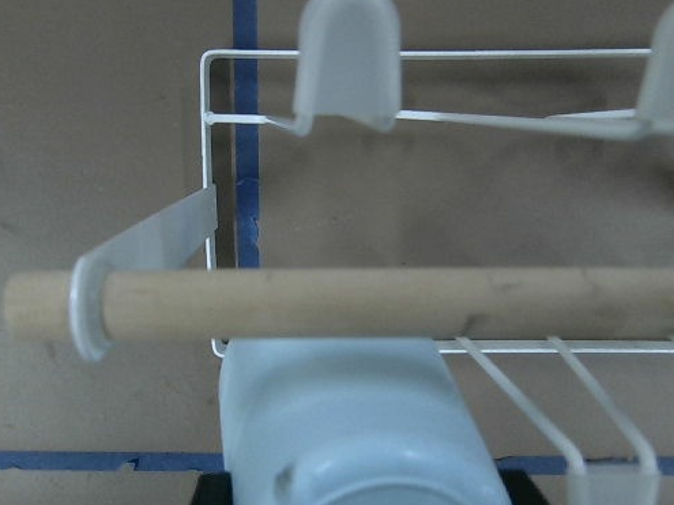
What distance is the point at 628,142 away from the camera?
0.939ft

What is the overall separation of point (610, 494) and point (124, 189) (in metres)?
0.224

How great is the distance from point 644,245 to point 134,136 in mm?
234

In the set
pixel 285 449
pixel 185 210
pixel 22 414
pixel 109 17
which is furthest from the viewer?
pixel 22 414

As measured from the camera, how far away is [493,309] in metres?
0.113

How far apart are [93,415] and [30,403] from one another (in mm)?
30

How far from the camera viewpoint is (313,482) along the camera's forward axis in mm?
130

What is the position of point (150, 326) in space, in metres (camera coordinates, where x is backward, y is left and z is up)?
(-0.112, 0.033, -0.013)

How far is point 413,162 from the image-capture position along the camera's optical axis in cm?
28.3

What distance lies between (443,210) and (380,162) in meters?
0.036

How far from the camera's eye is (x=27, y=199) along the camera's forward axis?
279 millimetres

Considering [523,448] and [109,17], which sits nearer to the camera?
[109,17]

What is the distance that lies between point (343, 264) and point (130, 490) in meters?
0.154

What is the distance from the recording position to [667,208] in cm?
29.1

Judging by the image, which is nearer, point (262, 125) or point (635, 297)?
point (635, 297)

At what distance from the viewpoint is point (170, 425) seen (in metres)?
0.300

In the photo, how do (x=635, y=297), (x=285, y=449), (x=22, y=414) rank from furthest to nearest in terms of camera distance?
(x=22, y=414) → (x=285, y=449) → (x=635, y=297)

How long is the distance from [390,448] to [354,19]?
8.6 cm

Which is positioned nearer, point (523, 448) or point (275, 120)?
point (275, 120)

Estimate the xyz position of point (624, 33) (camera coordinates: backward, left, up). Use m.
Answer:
(-0.278, -0.123, 0.094)

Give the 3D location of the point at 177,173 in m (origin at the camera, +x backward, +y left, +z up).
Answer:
(-0.280, 0.071, 0.035)

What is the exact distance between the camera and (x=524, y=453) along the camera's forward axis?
0.309 metres

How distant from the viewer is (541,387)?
0.303 metres
